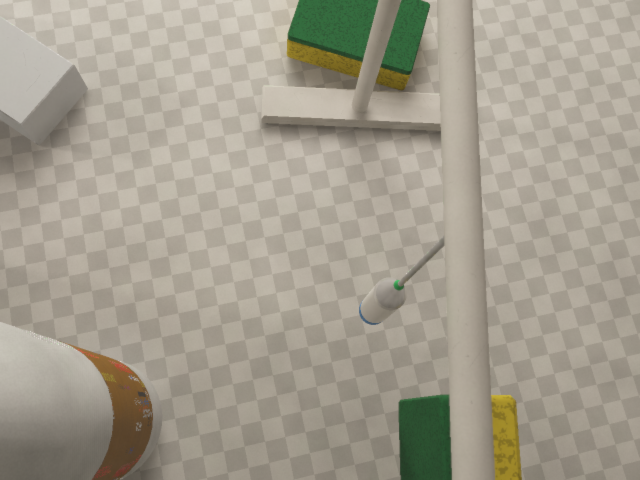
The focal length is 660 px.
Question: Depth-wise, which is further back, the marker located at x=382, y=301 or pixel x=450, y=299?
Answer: the marker located at x=382, y=301

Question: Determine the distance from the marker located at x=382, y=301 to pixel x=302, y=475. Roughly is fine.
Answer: approx. 18 centimetres

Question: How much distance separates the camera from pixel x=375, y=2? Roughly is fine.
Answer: approx. 54 centimetres

